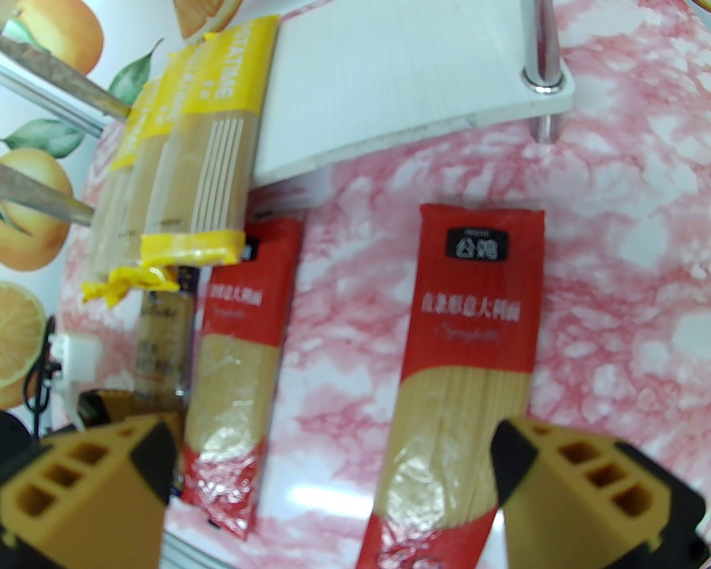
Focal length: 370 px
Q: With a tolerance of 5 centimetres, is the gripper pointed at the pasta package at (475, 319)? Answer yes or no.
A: no
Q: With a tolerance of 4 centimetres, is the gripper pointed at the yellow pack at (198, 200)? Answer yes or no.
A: no
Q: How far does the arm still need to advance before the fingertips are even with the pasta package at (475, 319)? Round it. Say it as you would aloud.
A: eleven centimetres
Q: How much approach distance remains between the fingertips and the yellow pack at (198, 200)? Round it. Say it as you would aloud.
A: nineteen centimetres
